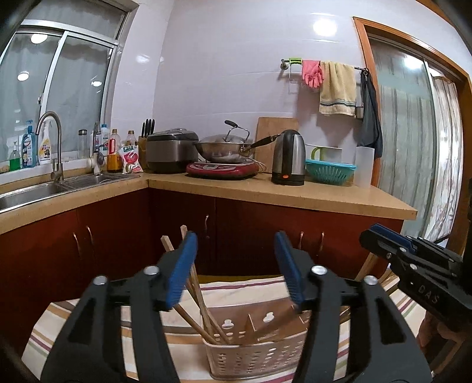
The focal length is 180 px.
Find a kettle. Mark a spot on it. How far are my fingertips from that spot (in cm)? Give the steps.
Where the fingertips would meet: pixel (236, 237), depth: about 13.1 cm
Kettle: pixel (289, 150), depth: about 68.8 cm
Forward = object depth - fingertip depth = 68.8 - 13.1 = 55.7 cm
Right of the fingertips: about 20.8 cm
Down from the fingertips: about -19.1 cm
Straight-line distance = sqrt(forward^2 + right^2 + down^2) = sqrt(55.7^2 + 20.8^2 + (-19.1)^2) = 62.4 cm
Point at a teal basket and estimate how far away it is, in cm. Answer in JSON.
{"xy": [330, 173], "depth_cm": 78.4}
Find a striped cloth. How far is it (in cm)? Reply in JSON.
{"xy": [235, 294], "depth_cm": 39.5}
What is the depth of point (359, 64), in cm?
78.6
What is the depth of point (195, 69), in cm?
119.1
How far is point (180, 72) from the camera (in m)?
1.240
